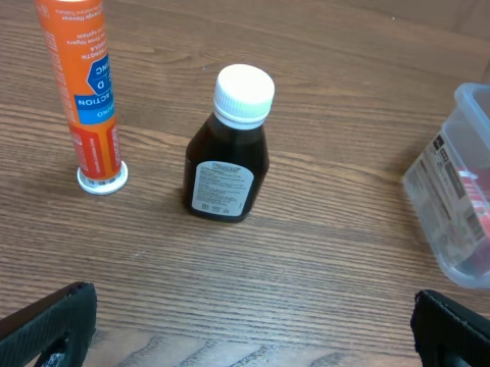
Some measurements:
Starting above the white cap at (244, 93), does the gripper need to move right in the image to reach the orange tube? -> no
If this photo were rotated 180 degrees, which would then sit nearer the bottom edge, the orange tube or the white cap at (244, 93)? -> the orange tube
If the orange tube slides right in the image, does the sideways gap between it and the white cap at (244, 93) get smaller? -> yes
Turn the image a quarter turn anticlockwise: which of the white cap at (244, 93) or the orange tube is then nearer the right-hand edge? -> the white cap
